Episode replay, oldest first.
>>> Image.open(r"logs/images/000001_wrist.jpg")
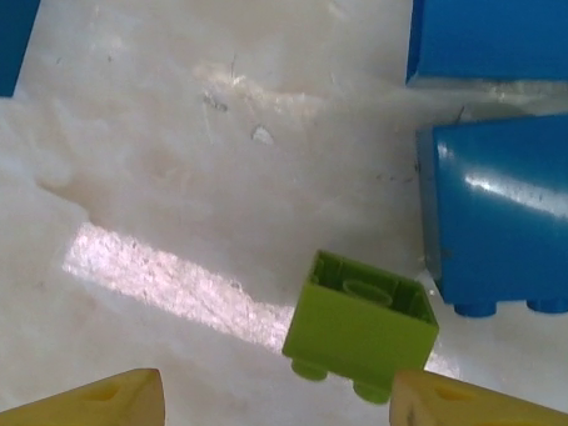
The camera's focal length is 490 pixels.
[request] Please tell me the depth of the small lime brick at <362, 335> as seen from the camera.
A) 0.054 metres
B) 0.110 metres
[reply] B) 0.110 metres
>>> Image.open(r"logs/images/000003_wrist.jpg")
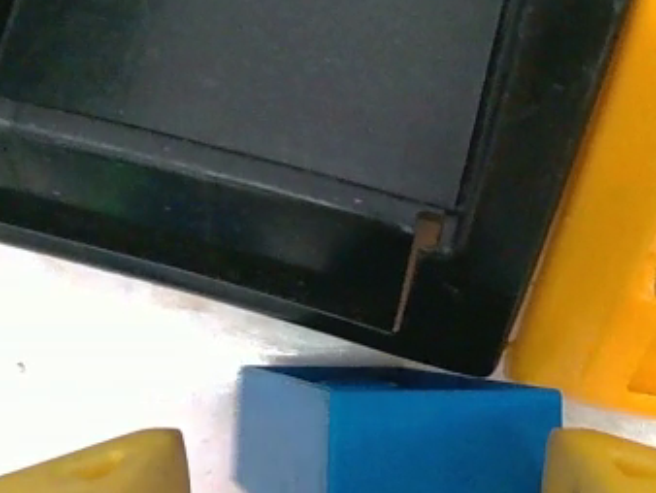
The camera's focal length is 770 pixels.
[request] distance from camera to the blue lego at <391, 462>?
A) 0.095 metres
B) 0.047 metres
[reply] A) 0.095 metres
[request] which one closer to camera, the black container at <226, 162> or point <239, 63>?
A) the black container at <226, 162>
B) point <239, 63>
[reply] A) the black container at <226, 162>
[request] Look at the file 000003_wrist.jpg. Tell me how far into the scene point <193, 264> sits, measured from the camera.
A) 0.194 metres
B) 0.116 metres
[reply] B) 0.116 metres
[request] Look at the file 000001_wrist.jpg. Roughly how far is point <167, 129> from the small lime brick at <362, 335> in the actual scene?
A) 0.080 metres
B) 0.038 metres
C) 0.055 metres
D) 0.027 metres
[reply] A) 0.080 metres
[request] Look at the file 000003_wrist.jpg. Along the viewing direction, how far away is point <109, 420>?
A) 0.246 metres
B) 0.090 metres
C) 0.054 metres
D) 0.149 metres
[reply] D) 0.149 metres
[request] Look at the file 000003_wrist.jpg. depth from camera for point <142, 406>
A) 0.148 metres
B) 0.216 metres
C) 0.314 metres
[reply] A) 0.148 metres
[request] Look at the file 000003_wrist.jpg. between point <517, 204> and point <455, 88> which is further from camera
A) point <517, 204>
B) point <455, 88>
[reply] B) point <455, 88>
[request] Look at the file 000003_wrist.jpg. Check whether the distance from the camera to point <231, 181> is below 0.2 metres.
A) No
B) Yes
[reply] B) Yes
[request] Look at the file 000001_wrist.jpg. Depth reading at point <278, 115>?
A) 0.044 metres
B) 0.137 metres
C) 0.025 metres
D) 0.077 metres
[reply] B) 0.137 metres
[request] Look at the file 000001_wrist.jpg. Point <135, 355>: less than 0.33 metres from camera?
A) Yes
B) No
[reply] A) Yes
